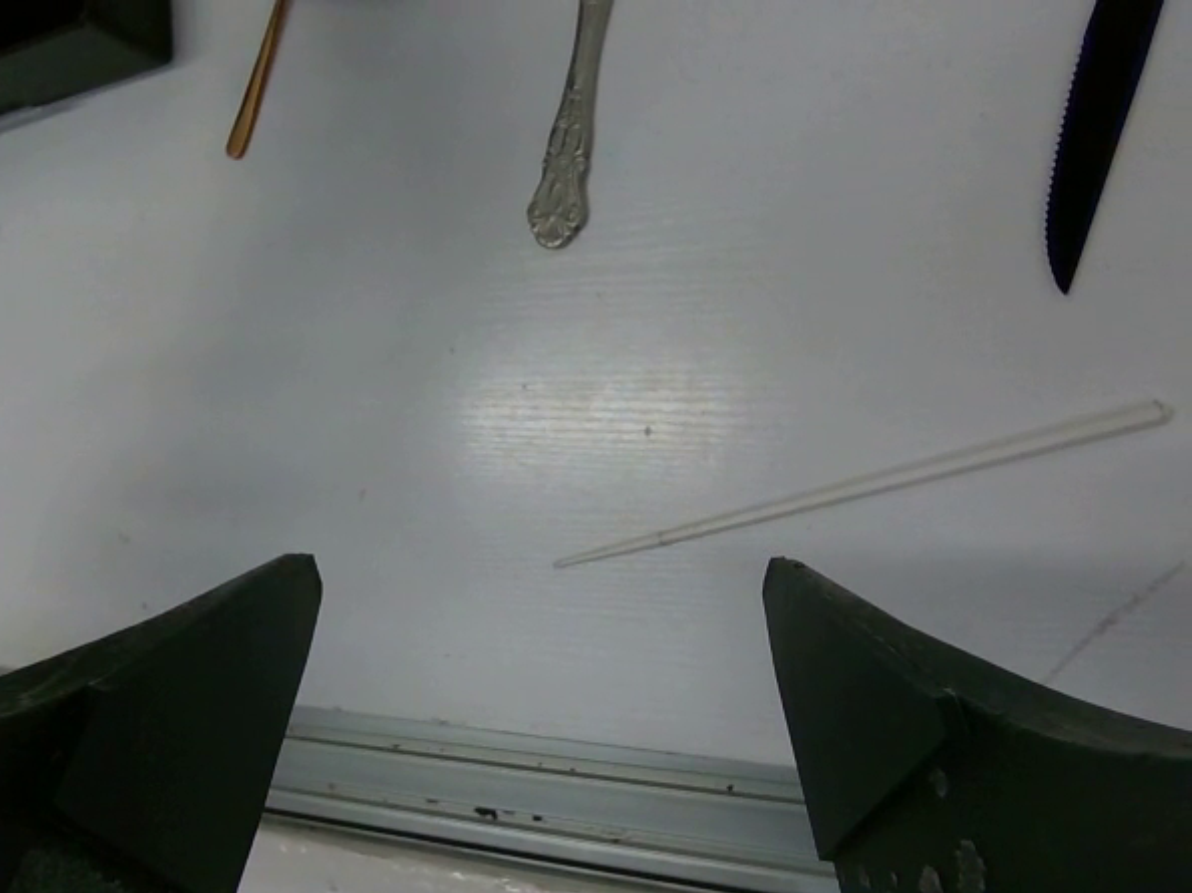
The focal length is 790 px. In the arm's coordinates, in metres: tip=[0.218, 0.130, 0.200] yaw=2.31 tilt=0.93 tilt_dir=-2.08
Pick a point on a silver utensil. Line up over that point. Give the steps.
Silver utensil: pixel (556, 211)
Where the gripper would land: (734, 521)
Gap right in the picture ≈ -0.076 m
Gap up in the picture ≈ 0.133 m
Picture right, in the arm's axes = (cos(yaw), sin(yaw)) = (cos(2.31), sin(2.31)) = (-0.674, 0.739)
Picture up, in the arm's axes = (-sin(yaw), cos(yaw)) = (-0.739, -0.674)
Move = gap right × picture right + gap up × picture up = -0.076 × (-0.674, 0.739) + 0.133 × (-0.739, -0.674) = (-0.047, -0.146) m
Target = tip + move = (0.218, 0.130) + (-0.047, -0.146) = (0.171, -0.016) m
Distance to move = √((-0.047)² + (-0.146)²) = 0.153 m
Lined up before moving (within 0.02 m)? 0.153 ≥ 0.02, so no
